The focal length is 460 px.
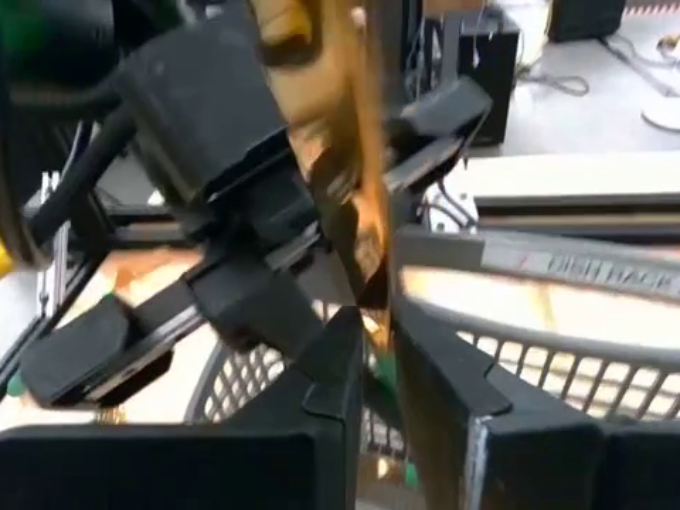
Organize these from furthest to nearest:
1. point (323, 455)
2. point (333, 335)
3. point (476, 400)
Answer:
point (333, 335)
point (476, 400)
point (323, 455)

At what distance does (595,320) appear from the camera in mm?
420

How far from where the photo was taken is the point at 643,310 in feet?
1.40

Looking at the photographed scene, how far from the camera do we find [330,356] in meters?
0.08

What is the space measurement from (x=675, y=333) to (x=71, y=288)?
0.60m

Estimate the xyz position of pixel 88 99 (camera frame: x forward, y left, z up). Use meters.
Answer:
(0.154, 0.085, 0.053)

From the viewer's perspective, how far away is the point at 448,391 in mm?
71

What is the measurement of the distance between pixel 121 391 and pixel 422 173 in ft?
0.50

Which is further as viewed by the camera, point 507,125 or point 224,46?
point 507,125

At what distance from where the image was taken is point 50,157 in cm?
47.9

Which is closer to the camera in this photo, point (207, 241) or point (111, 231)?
point (207, 241)

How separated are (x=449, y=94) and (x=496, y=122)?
294.7 cm

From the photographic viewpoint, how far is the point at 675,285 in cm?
18.1

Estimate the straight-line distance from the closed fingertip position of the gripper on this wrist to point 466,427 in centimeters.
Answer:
4.5

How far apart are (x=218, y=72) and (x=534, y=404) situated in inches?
4.07

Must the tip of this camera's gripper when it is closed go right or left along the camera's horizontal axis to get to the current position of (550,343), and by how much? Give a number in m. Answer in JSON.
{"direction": "right", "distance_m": 0.091}

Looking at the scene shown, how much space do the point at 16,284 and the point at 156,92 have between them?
542 millimetres

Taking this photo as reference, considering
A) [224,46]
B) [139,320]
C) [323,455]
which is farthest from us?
[139,320]

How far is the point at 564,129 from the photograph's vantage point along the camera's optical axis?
3091 millimetres

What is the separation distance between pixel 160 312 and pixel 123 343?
23 mm

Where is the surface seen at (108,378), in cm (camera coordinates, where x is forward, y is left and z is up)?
(14.5, 7.4, -3.9)

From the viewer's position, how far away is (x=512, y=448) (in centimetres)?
5.3

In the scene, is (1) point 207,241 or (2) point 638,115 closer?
(1) point 207,241

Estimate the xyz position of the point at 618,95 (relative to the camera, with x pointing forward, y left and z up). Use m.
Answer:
(3.418, -2.068, 1.184)

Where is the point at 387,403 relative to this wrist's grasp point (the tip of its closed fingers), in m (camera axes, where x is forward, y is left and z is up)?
(0.041, -0.006, -0.030)

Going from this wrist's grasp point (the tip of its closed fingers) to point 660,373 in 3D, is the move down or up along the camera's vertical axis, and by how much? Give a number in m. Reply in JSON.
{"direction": "down", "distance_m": 0.036}

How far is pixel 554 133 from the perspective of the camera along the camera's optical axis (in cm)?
305.3
